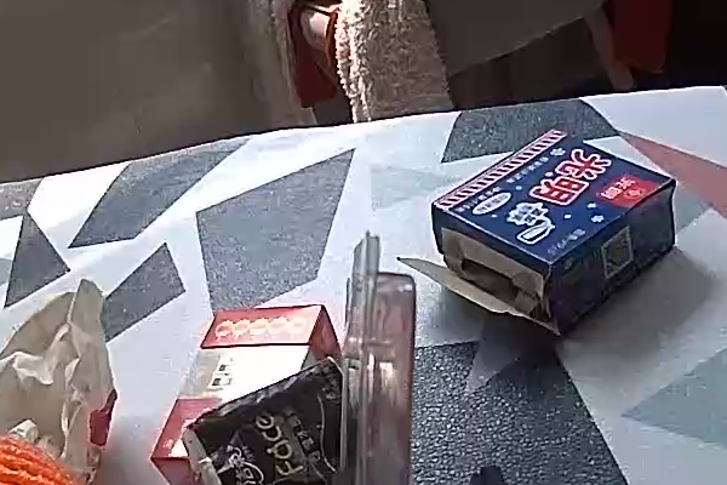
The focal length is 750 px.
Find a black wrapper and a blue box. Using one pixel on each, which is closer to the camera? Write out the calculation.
Black wrapper: at (276, 450), depth: about 26.3 cm
Blue box: at (555, 232), depth: about 30.7 cm
Depths: 26.3 < 30.7
Closer to the camera: black wrapper
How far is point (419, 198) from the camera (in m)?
0.42
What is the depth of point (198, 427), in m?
0.26
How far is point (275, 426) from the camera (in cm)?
26.9
